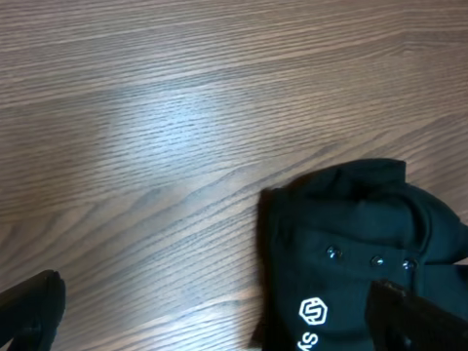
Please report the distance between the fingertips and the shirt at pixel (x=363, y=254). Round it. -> 0.20 m
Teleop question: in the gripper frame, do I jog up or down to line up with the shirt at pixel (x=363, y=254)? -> down
